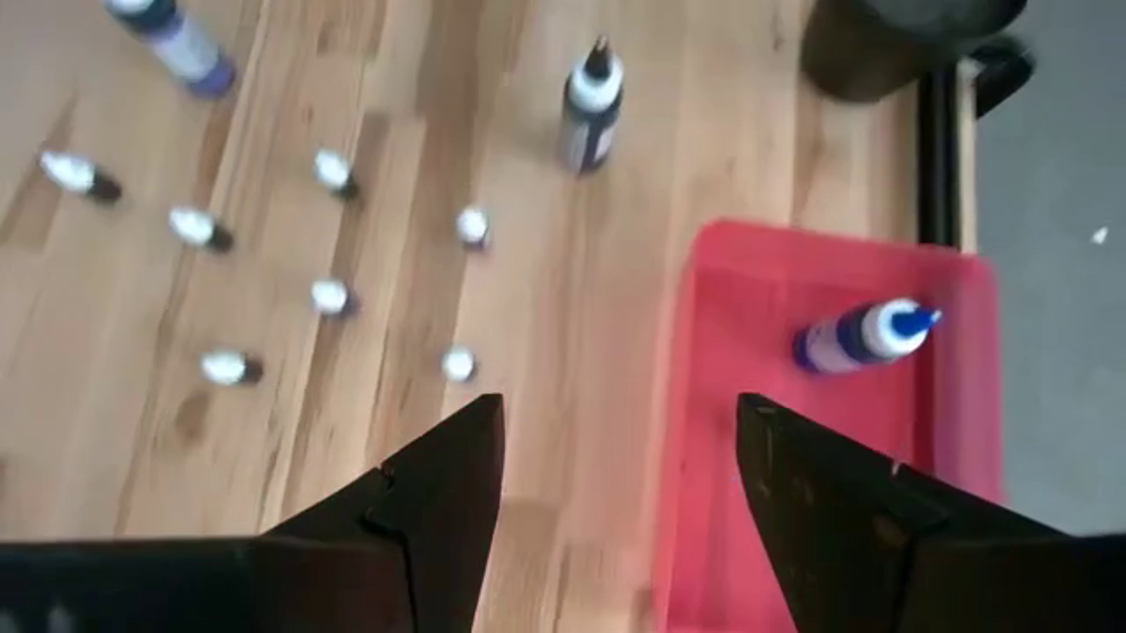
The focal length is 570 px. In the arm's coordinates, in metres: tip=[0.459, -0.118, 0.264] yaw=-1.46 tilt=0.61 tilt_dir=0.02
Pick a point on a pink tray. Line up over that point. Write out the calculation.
Pink tray: at (771, 278)
Spot straight below the gripper: (563, 447)
Offset right in the picture ≈ 0.144 m
Offset up in the picture ≈ 0.115 m
Picture right, in the arm's axes = (cos(yaw), sin(yaw)) = (cos(-1.46), sin(-1.46)) = (0.111, -0.994)
Picture up, in the arm's axes = (-sin(yaw), cos(yaw)) = (0.994, 0.111)
Move = offset right · picture right + offset up · picture up = 0.144 · (0.111, -0.994) + 0.115 · (0.994, 0.111) = (0.130, -0.130) m
New position = tip + move = (0.459, -0.118) + (0.130, -0.130) = (0.589, -0.248) m
Length of the move = √(0.130² + (-0.130)²) = 0.184 m
Lined up to begin with (within 0.02 m)? 0.184 ≥ 0.02, so no
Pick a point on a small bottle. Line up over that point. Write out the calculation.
Small bottle: at (877, 333)
Spot straight below the gripper: (563, 447)
Offset right in the picture ≈ 0.159 m
Offset up in the picture ≈ 0.056 m
Picture right, in the arm's axes = (cos(yaw), sin(yaw)) = (cos(-1.46), sin(-1.46)) = (0.111, -0.994)
Picture up, in the arm's axes = (-sin(yaw), cos(yaw)) = (0.994, 0.111)
Move = offset right · picture right + offset up · picture up = 0.159 · (0.111, -0.994) + 0.056 · (0.994, 0.111) = (0.073, -0.152) m
New position = tip + move = (0.459, -0.118) + (0.073, -0.152) = (0.532, -0.270) m
Length of the move = √(0.073² + (-0.152)²) = 0.169 m
Lined up to begin with (within 0.02 m)? 0.169 ≥ 0.02, so no
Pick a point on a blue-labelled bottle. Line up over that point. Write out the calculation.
Blue-labelled bottle: at (178, 37)
Spot straight below the gripper: (563, 447)
Offset right in the picture ≈ -0.238 m
Offset up in the picture ≈ 0.238 m
Picture right, in the arm's axes = (cos(yaw), sin(yaw)) = (cos(-1.46), sin(-1.46)) = (0.111, -0.994)
Picture up, in the arm's axes = (-sin(yaw), cos(yaw)) = (0.994, 0.111)
Move = offset right · picture right + offset up · picture up = -0.238 · (0.111, -0.994) + 0.238 · (0.994, 0.111) = (0.210, 0.263) m
New position = tip + move = (0.459, -0.118) + (0.210, 0.263) = (0.669, 0.145) m
Length of the move = √(0.210² + 0.263²) = 0.337 m
Lined up to begin with (within 0.02 m)? 0.337 ≥ 0.02, so no
